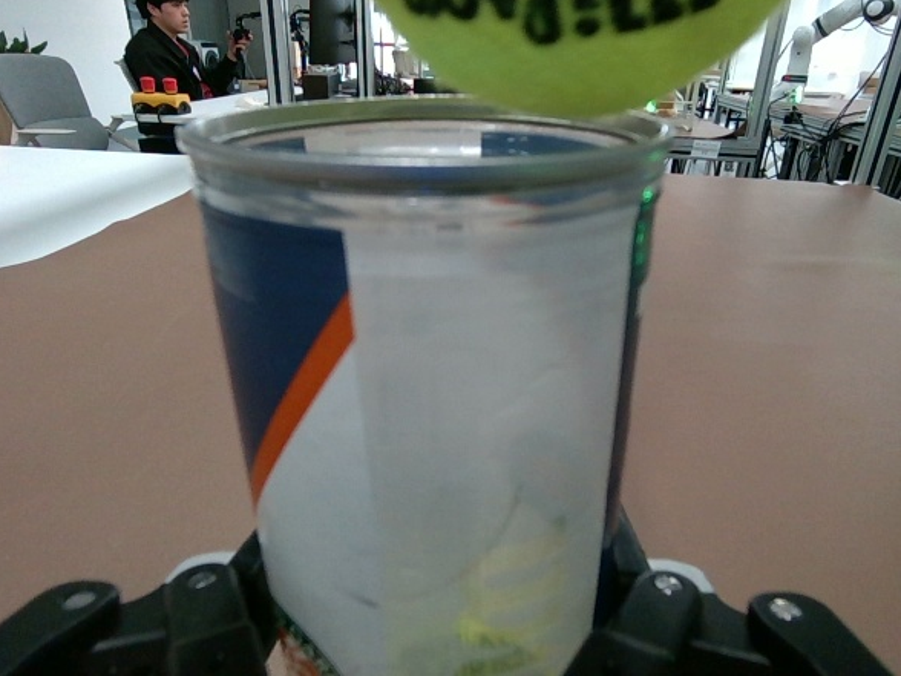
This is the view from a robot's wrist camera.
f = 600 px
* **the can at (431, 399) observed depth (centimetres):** 8.0
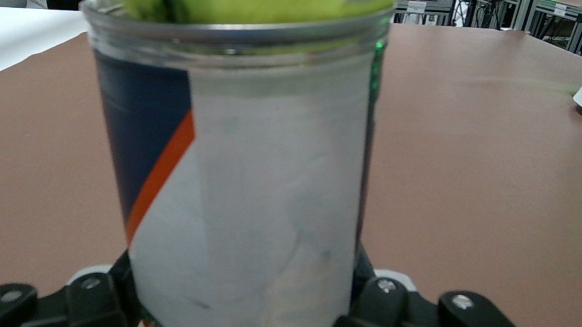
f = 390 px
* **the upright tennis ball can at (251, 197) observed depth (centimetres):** 8.4
